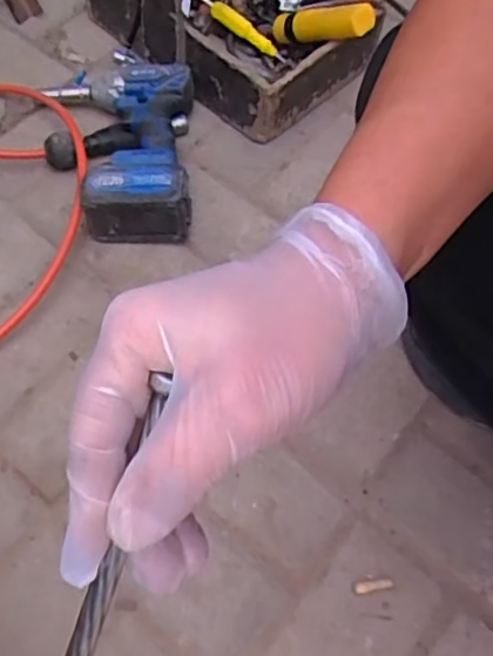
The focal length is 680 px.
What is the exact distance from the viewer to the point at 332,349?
227mm

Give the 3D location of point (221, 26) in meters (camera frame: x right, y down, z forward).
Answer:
(-0.030, -0.378, 0.819)

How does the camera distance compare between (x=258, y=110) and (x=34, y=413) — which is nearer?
(x=34, y=413)

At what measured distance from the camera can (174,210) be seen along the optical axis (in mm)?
697

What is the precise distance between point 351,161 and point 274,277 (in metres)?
0.06

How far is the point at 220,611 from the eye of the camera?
0.60 metres

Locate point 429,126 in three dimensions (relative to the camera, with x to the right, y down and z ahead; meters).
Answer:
(0.068, -0.076, 0.257)

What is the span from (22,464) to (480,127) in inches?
20.50

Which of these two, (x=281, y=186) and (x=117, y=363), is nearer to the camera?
(x=117, y=363)

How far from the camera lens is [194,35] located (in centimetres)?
75.3

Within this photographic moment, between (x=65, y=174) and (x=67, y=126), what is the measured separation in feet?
0.18

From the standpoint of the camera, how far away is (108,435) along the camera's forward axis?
0.22m

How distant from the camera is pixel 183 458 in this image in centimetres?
21.4

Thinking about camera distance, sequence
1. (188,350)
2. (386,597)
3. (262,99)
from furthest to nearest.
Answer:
1. (262,99)
2. (386,597)
3. (188,350)

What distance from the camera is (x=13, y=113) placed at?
81.7cm

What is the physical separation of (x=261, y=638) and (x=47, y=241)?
1.445 feet

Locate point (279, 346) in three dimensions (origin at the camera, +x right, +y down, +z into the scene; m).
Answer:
(0.010, 0.005, 0.219)

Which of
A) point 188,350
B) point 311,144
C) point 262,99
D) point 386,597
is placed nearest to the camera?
point 188,350

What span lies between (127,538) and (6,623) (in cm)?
43.4

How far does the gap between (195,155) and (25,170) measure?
20.4 centimetres

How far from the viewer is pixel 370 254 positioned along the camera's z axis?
0.23m

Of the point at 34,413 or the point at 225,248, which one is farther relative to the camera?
the point at 225,248

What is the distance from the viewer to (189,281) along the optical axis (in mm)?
233
